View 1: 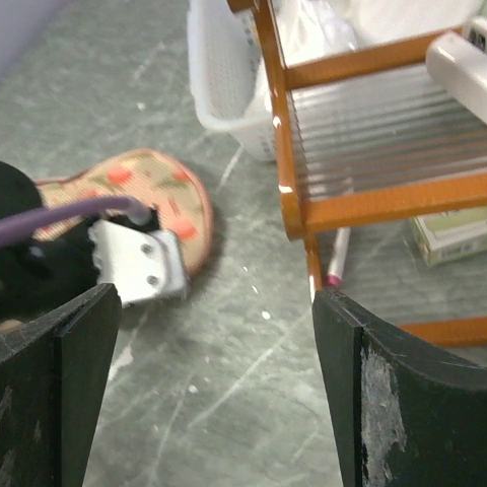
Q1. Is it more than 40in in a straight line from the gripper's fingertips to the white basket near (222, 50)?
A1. No

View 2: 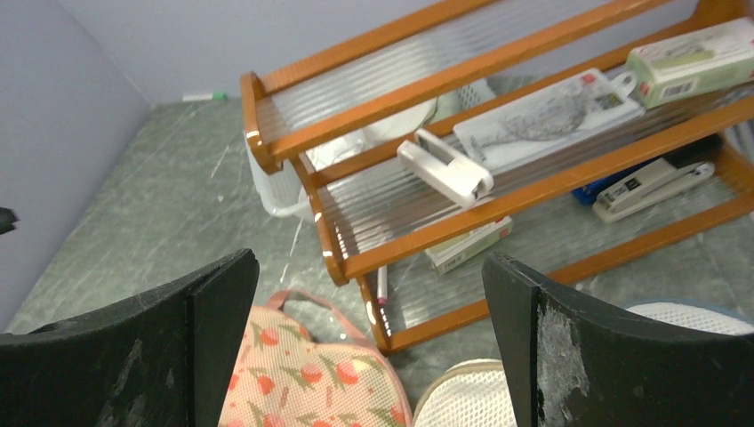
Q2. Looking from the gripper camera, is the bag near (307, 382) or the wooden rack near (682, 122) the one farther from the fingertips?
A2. wooden rack

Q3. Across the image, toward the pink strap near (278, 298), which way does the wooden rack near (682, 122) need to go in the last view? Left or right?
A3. left

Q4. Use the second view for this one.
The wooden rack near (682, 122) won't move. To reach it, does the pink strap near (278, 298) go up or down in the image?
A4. up

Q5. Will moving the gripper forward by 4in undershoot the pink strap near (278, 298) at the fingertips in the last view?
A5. Yes

